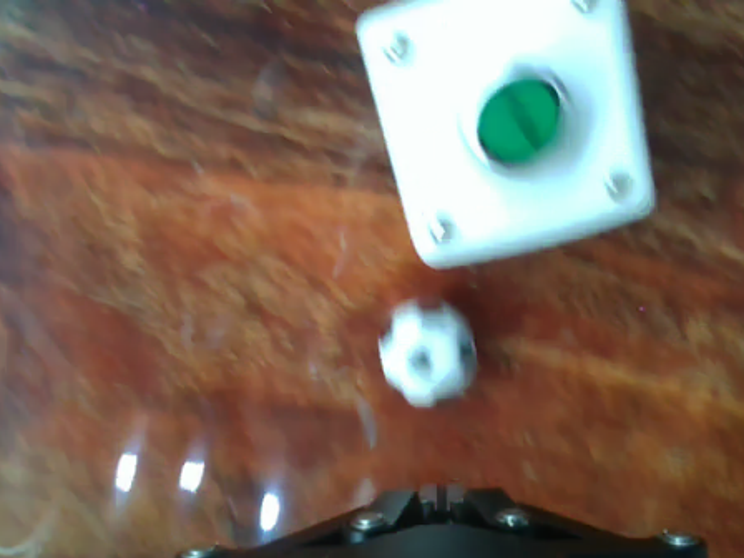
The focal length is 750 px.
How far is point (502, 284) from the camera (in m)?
0.28
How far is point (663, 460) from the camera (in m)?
0.30
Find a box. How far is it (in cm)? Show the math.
Location: (504, 128)
Edges: (387, 141), (638, 99)
Size in pixels = sqrt((638 - 387)^2 + (141 - 99)^2) = 254 px
True size ≈ 6.6 cm
Depth = focal length * true size / size in pixels = 750 * 6.6 / 254 = 19.5 cm
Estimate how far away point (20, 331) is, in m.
0.28
